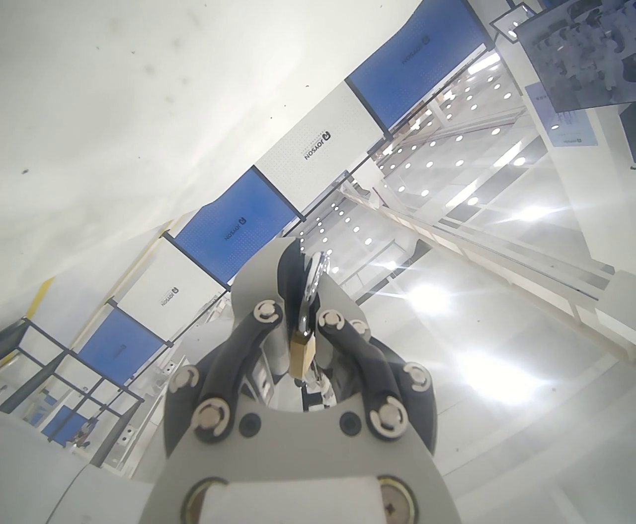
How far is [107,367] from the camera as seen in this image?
14.349ft

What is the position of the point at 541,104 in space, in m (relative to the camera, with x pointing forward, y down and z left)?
(2.383, -1.749, -2.593)

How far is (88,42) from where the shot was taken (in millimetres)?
72

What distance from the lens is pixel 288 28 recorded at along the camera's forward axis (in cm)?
16.6

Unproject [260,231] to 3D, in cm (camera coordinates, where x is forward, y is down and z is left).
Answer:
(315.3, -40.4, 64.0)

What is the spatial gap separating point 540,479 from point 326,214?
812.1cm

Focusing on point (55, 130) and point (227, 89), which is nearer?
point (55, 130)

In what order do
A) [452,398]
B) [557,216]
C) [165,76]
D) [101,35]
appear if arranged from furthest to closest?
[452,398] → [557,216] → [165,76] → [101,35]

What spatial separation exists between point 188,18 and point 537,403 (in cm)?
652.1

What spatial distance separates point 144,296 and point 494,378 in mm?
6917

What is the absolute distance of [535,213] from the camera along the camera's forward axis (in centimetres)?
397.5

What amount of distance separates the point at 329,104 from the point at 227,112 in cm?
288.3

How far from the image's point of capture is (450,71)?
2489 millimetres

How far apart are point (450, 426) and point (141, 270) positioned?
24.167 feet

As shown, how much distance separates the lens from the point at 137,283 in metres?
3.639

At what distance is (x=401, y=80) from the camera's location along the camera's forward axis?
2512 mm

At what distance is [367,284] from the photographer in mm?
7148

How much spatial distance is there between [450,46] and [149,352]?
6.350 metres

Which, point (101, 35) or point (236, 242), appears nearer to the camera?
point (101, 35)

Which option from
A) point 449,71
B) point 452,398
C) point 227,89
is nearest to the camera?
point 227,89

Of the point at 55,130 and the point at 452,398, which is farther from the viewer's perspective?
the point at 452,398

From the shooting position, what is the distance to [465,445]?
5.130 metres

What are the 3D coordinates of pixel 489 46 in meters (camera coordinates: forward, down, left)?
(2.385, -2.399, -2.014)
